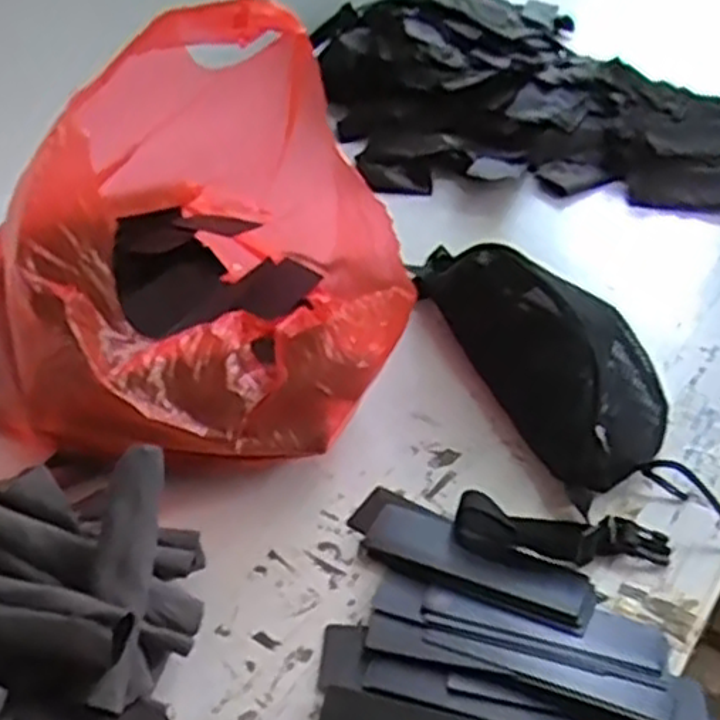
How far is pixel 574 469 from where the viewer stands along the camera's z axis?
673mm

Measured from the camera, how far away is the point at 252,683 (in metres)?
0.534

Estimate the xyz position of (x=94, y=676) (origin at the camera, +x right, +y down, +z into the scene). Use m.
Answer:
(-0.142, 0.169, 0.467)

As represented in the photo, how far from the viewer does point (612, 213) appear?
3.342 feet

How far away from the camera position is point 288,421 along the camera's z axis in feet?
2.055

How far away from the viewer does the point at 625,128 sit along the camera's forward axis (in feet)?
3.528

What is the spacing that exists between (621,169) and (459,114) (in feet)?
0.690

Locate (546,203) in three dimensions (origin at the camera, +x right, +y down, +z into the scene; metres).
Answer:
(0.217, -0.183, 1.026)

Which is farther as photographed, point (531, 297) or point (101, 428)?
point (531, 297)

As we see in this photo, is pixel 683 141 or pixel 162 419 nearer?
pixel 162 419

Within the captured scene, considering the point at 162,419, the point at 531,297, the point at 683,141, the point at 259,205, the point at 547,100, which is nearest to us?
the point at 162,419

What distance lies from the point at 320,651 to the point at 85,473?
0.232 meters

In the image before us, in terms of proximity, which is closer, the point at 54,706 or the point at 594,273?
the point at 54,706

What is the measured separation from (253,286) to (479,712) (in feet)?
1.431

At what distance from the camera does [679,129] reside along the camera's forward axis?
0.997 m

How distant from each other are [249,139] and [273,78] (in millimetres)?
69

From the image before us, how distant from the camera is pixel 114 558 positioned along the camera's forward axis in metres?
0.502

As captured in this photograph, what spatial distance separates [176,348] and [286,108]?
0.276 meters

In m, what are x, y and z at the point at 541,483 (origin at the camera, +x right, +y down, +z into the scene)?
(0.139, 0.095, 0.672)

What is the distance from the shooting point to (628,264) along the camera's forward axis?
1.022m

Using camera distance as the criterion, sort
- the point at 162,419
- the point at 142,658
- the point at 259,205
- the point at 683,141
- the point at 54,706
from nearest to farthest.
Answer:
1. the point at 54,706
2. the point at 142,658
3. the point at 162,419
4. the point at 259,205
5. the point at 683,141

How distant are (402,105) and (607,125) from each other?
0.256m

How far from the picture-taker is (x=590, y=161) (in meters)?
1.045
